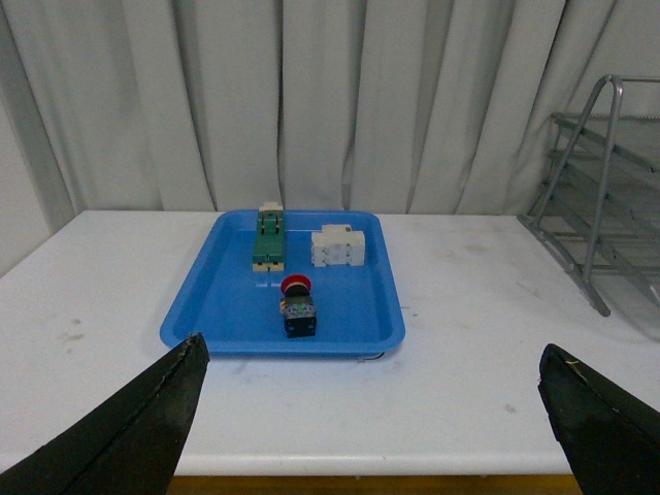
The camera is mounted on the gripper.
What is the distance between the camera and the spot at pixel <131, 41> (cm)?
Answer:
56.7 centimetres
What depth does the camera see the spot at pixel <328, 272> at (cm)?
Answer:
58.9 centimetres
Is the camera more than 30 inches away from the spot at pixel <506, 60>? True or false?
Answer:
False
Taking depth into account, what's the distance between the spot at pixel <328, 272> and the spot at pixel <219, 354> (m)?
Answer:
0.206 metres
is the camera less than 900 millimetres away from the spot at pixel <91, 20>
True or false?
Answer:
True
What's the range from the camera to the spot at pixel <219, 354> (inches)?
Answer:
17.3 inches
